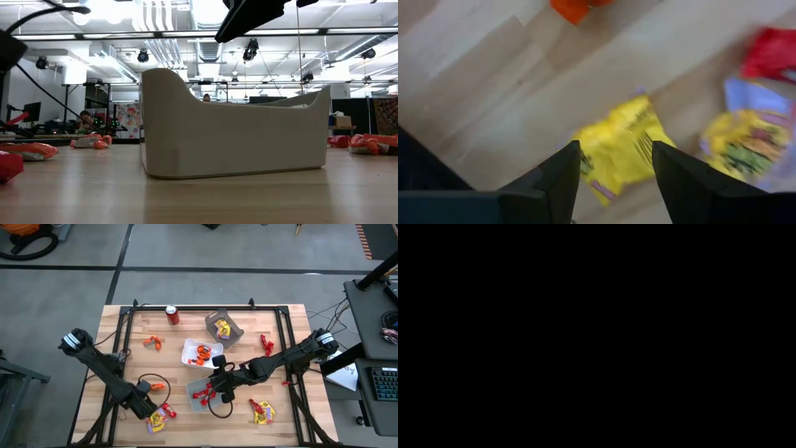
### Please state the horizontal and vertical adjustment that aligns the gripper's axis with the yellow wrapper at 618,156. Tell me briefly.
0.4 cm right and 2.0 cm down in the gripper's frame.

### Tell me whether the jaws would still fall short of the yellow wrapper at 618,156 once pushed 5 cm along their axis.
nope

